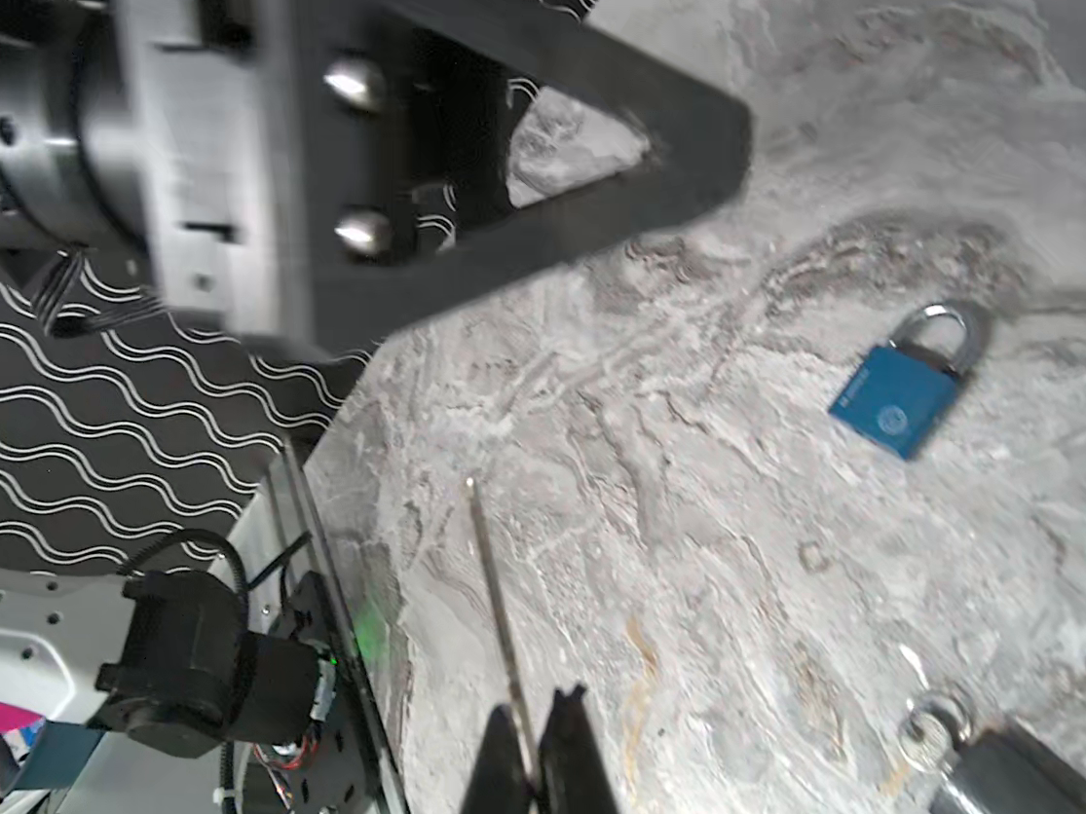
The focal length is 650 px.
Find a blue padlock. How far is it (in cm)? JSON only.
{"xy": [902, 388], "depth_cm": 26.1}
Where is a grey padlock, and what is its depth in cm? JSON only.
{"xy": [1006, 810], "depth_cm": 19.1}
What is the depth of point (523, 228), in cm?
10.9
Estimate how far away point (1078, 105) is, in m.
0.271
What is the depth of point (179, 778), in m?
0.561
